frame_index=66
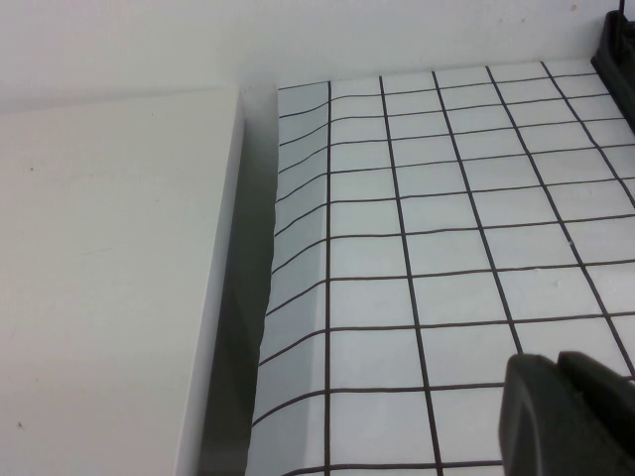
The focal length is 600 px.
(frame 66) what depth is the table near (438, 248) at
35.4 cm.
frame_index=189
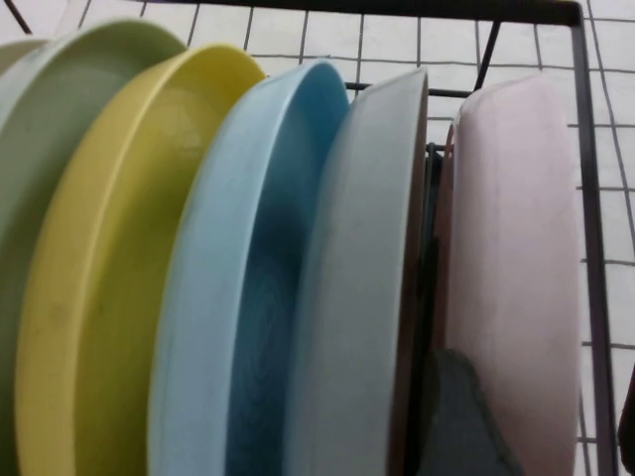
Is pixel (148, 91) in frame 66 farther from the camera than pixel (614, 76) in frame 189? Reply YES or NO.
YES.
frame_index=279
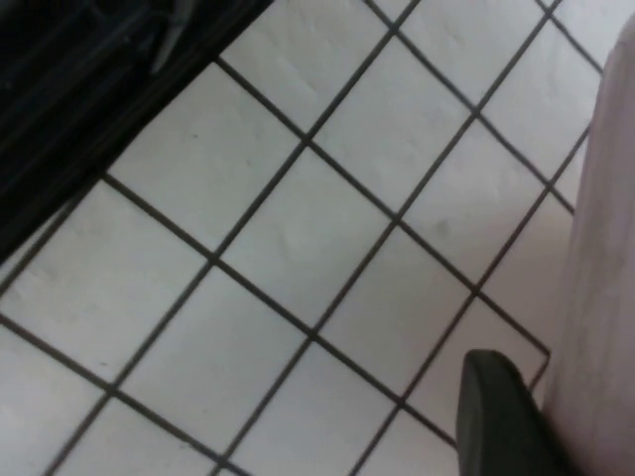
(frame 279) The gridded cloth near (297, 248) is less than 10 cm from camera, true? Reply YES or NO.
NO.
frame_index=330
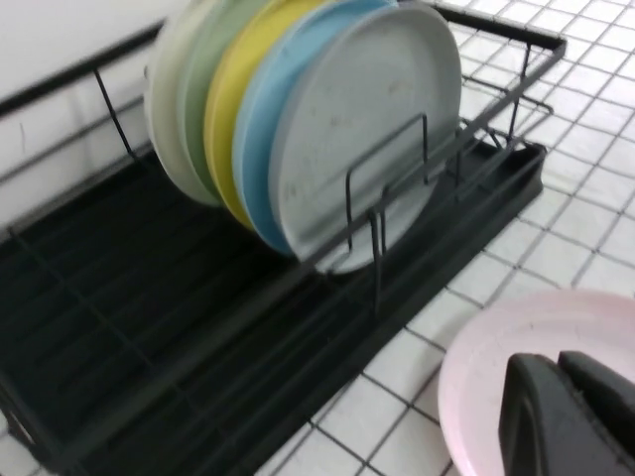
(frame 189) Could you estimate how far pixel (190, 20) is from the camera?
47.9 cm.
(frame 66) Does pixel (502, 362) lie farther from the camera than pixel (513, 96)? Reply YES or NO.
NO.
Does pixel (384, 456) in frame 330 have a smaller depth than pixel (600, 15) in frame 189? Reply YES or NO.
YES.
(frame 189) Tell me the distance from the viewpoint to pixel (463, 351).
11.4 cm.
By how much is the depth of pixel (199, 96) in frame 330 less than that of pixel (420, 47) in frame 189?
7.5 cm.
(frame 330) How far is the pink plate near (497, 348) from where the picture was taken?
39.7 cm.
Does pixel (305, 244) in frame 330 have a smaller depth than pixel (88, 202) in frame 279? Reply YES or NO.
NO.
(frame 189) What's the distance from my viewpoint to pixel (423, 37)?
45.1 cm.
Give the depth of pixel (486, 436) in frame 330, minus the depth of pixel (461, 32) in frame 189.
-9.4 cm.
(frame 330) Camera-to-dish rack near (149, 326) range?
43.1 cm.
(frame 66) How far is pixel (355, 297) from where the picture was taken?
33.0 cm.
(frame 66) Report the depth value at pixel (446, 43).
51.1 cm.
